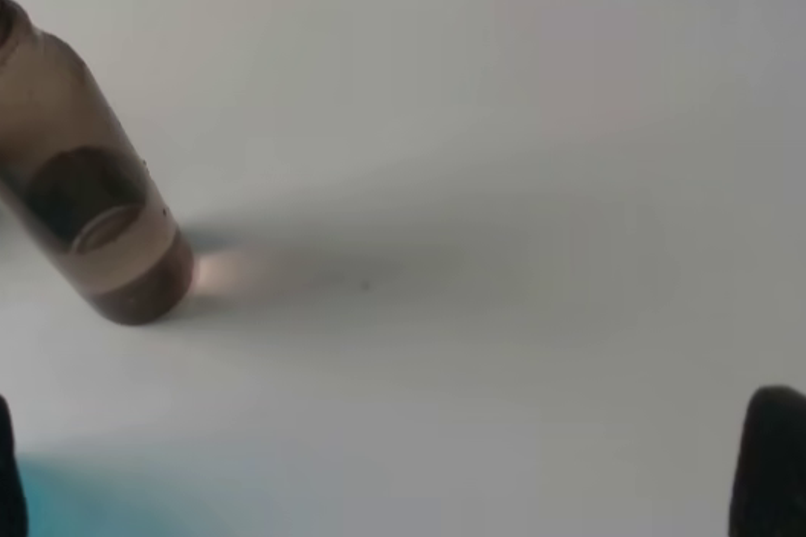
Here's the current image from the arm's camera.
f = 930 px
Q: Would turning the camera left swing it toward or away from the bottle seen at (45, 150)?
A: Toward.
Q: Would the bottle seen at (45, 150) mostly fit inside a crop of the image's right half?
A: No.
